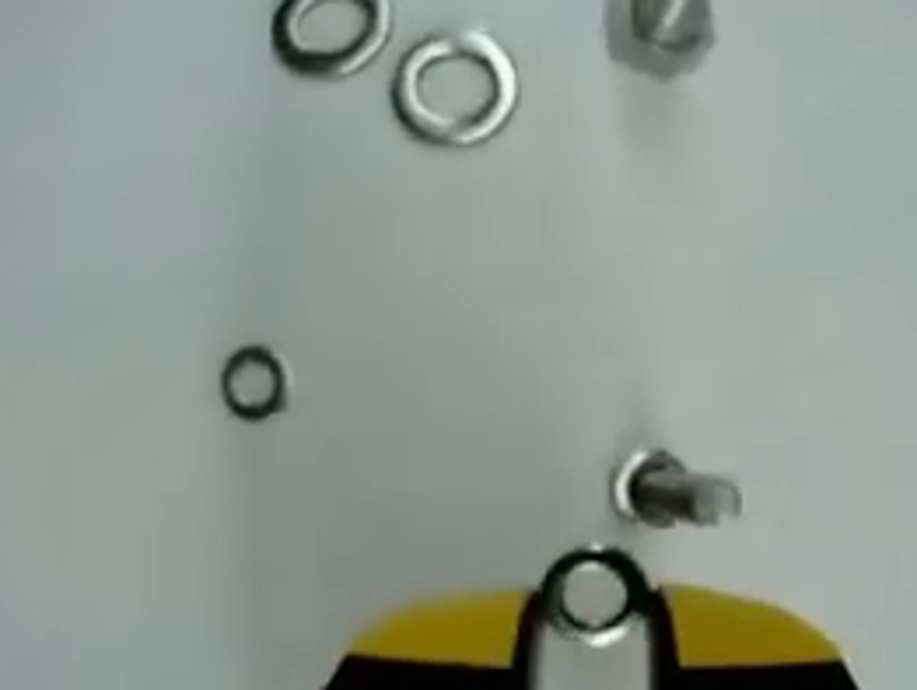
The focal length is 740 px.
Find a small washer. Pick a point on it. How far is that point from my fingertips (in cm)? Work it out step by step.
Where the fingertips would meet: at (592, 602), depth ≈ 12.5 cm
Small washer: at (449, 47), depth ≈ 20.3 cm
Ahead = object depth − fingertip depth = 20.3 − 12.5 = 7.8 cm
Right of the fingertips ≈ -3.8 cm
Down from the fingertips ≈ -12.3 cm
Total distance = √(ahead² + right² + down²) = √(7.8² + (-3.8)² + (-12.3)²) = 15.1 cm
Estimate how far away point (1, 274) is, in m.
0.173
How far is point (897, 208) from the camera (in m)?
0.207
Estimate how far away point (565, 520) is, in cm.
17.6
